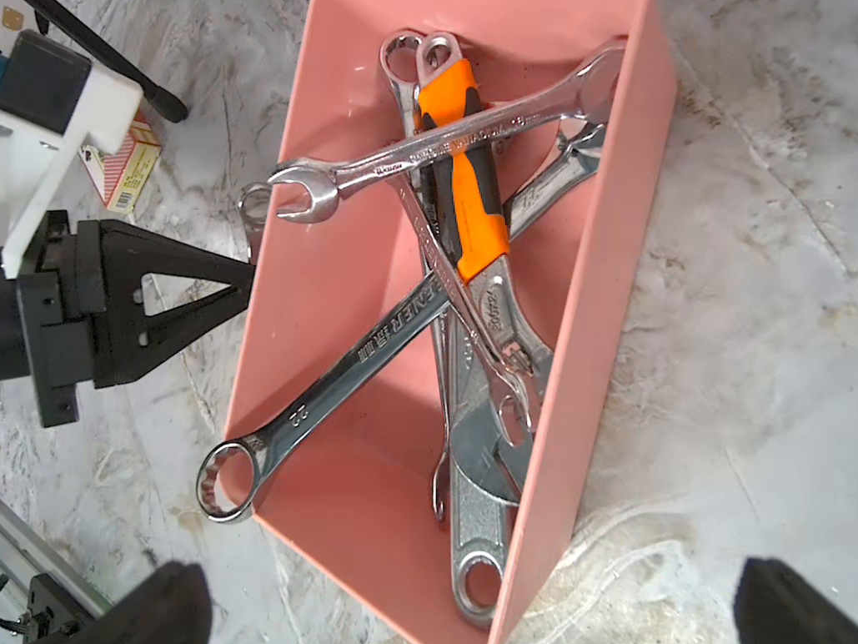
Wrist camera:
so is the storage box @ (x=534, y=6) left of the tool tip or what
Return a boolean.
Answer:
False
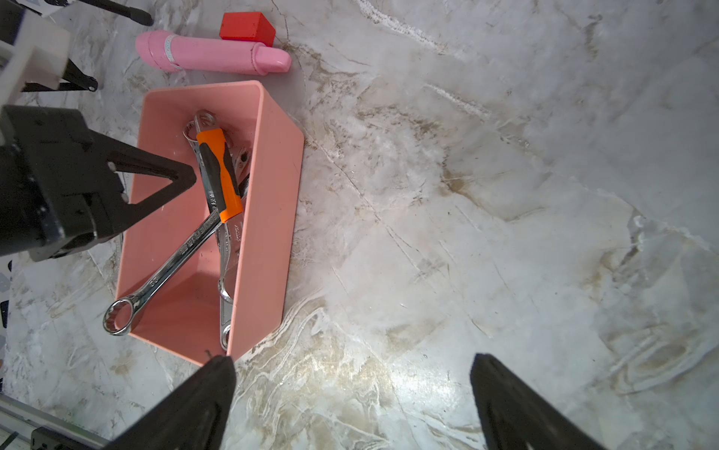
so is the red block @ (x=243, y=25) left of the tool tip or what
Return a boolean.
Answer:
True
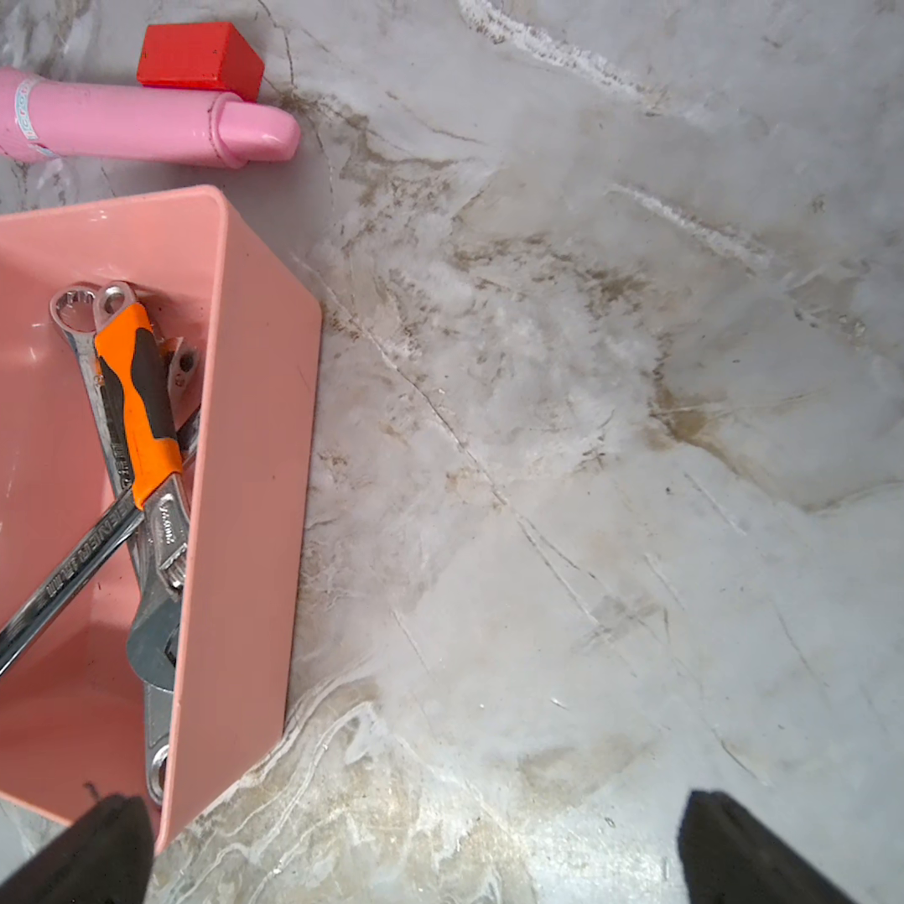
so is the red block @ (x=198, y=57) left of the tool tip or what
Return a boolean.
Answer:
True
